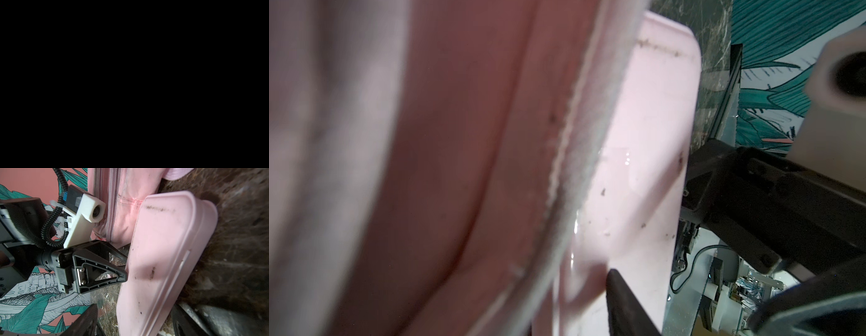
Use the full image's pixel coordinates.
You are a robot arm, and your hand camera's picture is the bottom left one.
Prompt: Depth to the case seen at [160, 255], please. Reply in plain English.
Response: Seen from the camera, the case seen at [160, 255] lies at a depth of 3 inches.

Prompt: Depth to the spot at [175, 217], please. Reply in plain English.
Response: Seen from the camera, the spot at [175, 217] lies at a depth of 3 inches.

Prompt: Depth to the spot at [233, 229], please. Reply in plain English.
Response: Seen from the camera, the spot at [233, 229] lies at a depth of 3 inches.

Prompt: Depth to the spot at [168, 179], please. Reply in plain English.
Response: Seen from the camera, the spot at [168, 179] lies at a depth of 5 inches.

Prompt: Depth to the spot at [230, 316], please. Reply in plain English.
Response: Seen from the camera, the spot at [230, 316] lies at a depth of 3 inches.

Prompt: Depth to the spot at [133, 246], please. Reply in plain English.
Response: Seen from the camera, the spot at [133, 246] lies at a depth of 5 inches.

